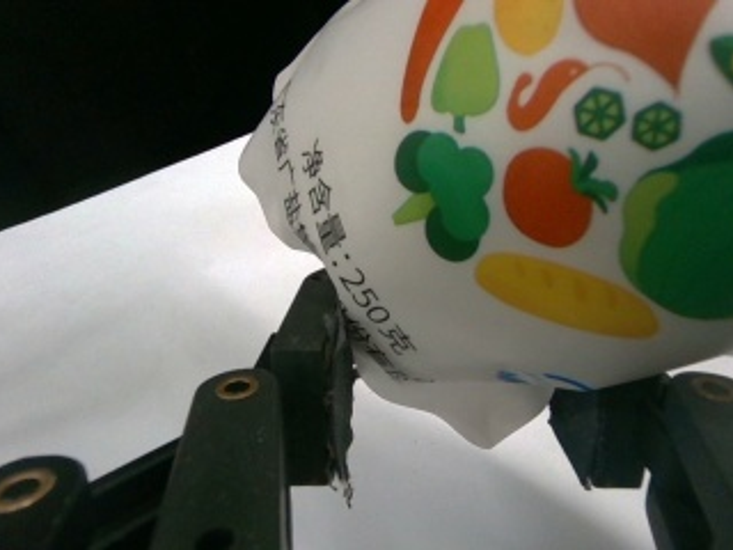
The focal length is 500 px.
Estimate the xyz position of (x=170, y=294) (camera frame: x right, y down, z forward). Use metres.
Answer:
(-0.093, 0.009, 0.244)

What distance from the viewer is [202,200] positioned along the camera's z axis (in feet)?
1.049

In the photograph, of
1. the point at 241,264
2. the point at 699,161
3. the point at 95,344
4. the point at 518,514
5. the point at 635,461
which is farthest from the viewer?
the point at 241,264

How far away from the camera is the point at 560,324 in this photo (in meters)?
0.061

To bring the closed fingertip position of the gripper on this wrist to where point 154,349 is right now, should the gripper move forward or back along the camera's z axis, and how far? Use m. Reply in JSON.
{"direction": "forward", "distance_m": 0.103}

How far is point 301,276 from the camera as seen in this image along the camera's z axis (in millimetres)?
237

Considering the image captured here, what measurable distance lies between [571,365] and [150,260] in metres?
0.252

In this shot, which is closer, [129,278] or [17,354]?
[17,354]

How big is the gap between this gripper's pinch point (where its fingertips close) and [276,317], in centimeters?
12.0

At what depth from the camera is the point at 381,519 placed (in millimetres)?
139

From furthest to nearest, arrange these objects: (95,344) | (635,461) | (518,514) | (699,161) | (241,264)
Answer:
(241,264) > (95,344) > (518,514) > (635,461) > (699,161)

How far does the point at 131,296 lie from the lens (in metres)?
0.249

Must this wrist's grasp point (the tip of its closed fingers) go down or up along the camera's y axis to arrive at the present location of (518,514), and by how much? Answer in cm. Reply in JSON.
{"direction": "down", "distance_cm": 5.9}

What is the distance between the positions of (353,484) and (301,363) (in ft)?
0.290

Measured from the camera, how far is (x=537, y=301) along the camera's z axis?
0.061 meters

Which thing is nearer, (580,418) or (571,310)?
(571,310)

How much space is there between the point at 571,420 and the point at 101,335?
0.210 m

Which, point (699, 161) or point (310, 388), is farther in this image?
point (310, 388)

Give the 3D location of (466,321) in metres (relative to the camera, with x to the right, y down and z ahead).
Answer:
(0.014, 0.007, 0.070)

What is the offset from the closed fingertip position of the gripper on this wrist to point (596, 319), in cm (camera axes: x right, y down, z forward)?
(1.1, -0.1, -5.3)

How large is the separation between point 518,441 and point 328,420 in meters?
0.093

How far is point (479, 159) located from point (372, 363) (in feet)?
0.155

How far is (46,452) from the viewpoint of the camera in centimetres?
18.1

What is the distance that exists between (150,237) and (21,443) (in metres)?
0.134

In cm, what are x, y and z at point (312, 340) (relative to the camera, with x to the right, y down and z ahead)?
(-0.8, 1.0, 7.8)

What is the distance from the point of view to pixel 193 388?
19.3 cm

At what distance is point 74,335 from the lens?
232mm
